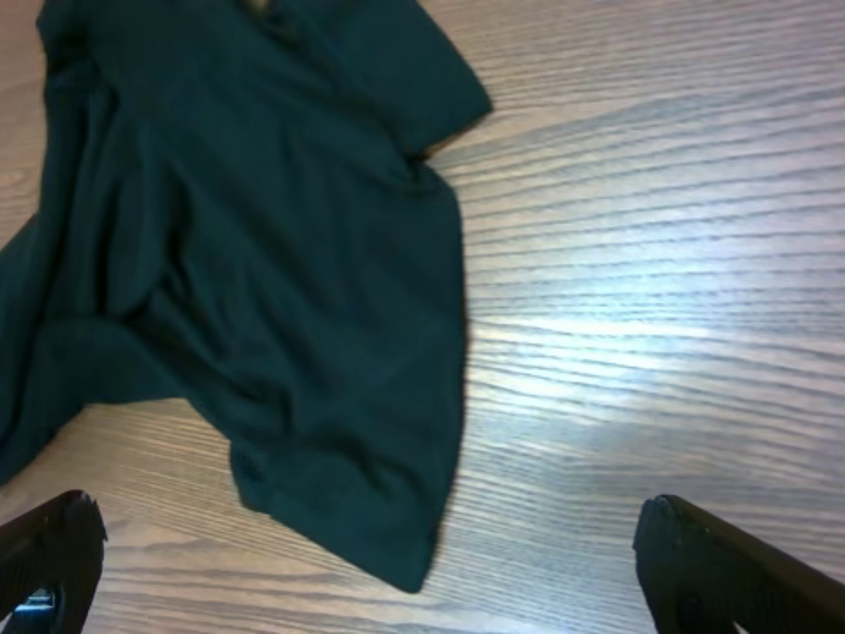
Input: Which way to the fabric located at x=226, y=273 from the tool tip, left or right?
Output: To center on the fabric located at x=226, y=273, the arm must translate left.
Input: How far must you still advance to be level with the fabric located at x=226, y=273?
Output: Ignoring sideways offset, the fabric located at x=226, y=273 is ahead of the fingertips along the gripper's pointing direction by 0.301m.
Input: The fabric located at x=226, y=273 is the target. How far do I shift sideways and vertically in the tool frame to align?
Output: The in-plane displacement from the gripper axis to the fabric located at x=226, y=273 amounts to 0.101m to the left and 0.068m down.
